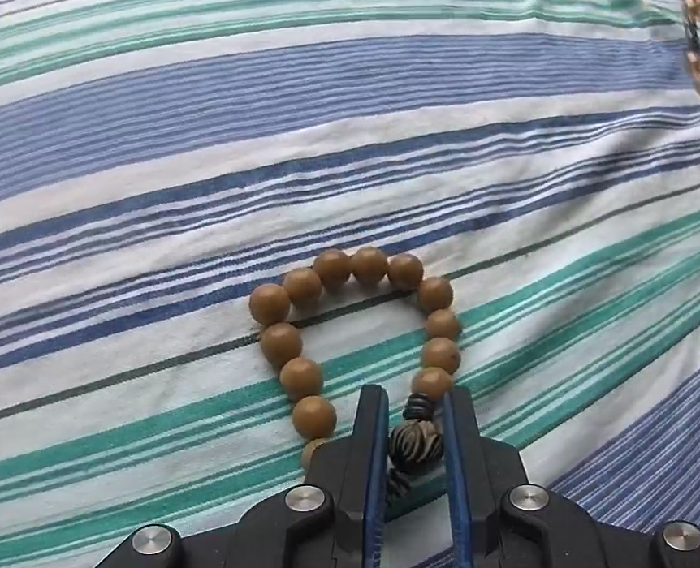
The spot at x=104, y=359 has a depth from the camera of 12.9 centimetres.
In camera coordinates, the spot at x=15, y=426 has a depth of 11.4 centimetres.
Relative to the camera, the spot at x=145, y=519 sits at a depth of 11.1 centimetres.
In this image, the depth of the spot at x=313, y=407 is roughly 12.8 centimetres.
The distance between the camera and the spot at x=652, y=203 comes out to 20.4 centimetres.
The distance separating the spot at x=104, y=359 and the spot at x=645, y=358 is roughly 18.1 centimetres.
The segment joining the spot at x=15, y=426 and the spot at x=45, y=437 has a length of 1.1 centimetres.
